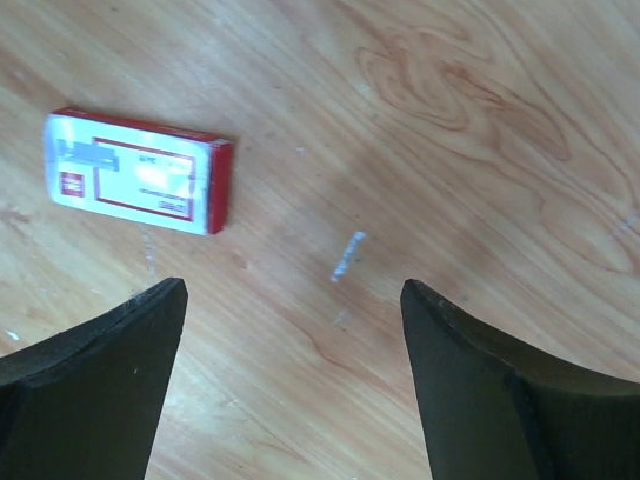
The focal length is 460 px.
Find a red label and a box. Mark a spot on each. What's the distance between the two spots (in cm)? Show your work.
Red label: pixel (73, 182), depth ≈ 18.5 cm
Box: pixel (128, 168), depth ≈ 17.8 cm
Offset in the image plane ≈ 2.6 cm
Depth offset = 18.5 - 17.8 = 0.7 cm
Total distance = √(offset in the image plane² + depth offset²) = √(2.6² + 0.7²) = 2.7 cm
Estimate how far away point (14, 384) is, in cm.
6.6
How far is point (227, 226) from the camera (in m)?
0.195
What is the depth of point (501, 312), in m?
0.187
